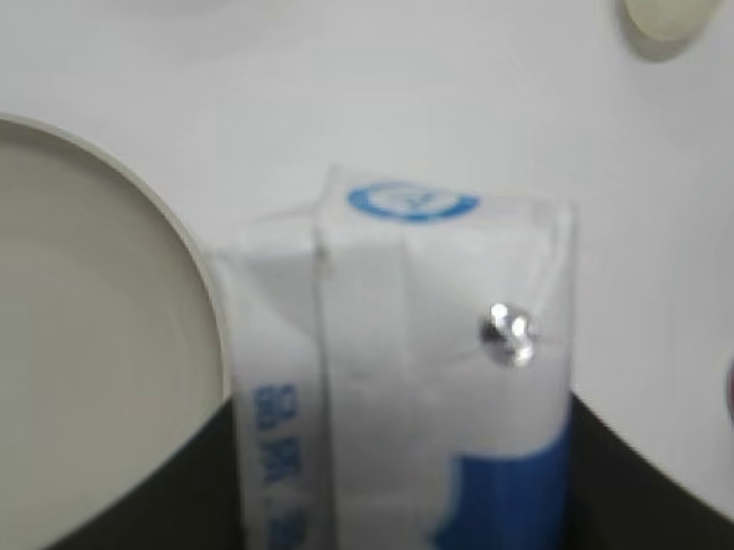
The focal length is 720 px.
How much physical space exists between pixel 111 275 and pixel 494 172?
0.170 m

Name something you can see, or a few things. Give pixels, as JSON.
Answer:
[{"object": "milk", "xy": [405, 409]}]

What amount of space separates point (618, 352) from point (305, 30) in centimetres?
19.9

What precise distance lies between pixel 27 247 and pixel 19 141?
0.045 m

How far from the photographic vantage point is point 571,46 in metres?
0.322

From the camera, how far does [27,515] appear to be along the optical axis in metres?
0.297

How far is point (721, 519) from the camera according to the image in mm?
71

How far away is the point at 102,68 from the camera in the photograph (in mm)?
323

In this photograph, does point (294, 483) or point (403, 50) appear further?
point (403, 50)

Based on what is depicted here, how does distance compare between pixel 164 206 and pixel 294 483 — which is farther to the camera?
pixel 164 206

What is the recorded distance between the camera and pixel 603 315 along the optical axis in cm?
31.5

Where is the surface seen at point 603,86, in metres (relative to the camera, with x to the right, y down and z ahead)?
(0.108, -0.086, 0.321)

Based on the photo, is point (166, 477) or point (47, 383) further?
point (47, 383)

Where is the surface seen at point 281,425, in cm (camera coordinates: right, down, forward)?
(-0.9, 1.6, 7.9)

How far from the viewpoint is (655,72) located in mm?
322

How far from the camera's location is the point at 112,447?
299 millimetres

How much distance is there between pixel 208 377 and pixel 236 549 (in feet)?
0.763

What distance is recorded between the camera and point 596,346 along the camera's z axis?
12.38 inches
